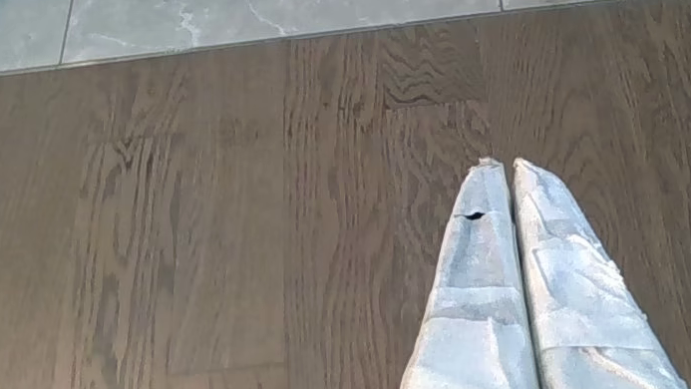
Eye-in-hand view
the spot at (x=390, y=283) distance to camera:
72.8 centimetres
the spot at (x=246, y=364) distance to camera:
71.8 centimetres
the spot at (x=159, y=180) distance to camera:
84.7 centimetres
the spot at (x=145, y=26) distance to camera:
96.8 centimetres
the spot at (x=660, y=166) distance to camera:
72.7 centimetres
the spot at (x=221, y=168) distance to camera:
83.8 centimetres
